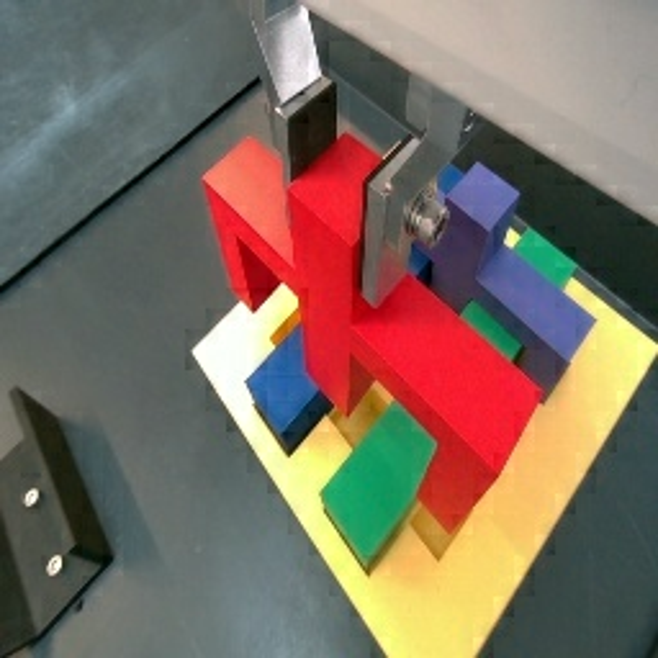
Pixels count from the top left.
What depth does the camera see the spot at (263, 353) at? 11.5 inches
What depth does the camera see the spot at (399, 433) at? 9.1 inches
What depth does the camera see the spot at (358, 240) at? 5.0 inches
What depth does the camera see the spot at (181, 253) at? 16.1 inches
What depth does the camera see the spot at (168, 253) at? 16.1 inches
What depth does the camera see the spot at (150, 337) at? 14.7 inches
